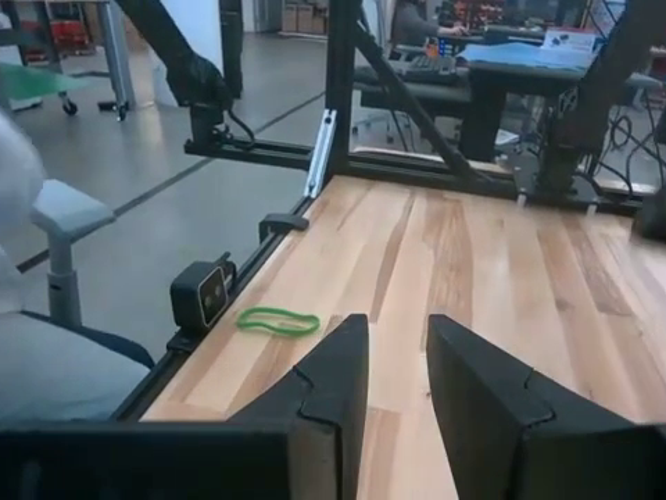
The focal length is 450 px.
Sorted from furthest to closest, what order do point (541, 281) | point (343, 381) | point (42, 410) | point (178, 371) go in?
1. point (42, 410)
2. point (541, 281)
3. point (178, 371)
4. point (343, 381)

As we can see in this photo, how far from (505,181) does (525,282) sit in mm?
283

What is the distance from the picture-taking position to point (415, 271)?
1.689ft

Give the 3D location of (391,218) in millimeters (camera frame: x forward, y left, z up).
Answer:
(635, -84, 44)

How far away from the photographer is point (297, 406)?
63mm

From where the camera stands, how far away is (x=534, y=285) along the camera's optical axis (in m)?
0.50

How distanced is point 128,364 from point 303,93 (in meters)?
4.40

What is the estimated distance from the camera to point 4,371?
24.24 inches

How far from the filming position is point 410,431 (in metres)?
0.33

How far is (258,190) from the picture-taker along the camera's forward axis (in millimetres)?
2853

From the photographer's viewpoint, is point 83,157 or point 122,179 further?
point 83,157

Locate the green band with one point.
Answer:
(278, 322)

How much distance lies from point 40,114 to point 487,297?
4704 millimetres

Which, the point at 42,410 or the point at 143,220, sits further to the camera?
the point at 143,220

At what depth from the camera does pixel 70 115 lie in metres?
4.10

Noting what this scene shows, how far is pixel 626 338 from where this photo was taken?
42.6cm

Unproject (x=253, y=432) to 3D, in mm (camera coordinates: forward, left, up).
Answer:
(36, 6, -14)

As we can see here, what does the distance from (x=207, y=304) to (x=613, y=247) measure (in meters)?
0.53
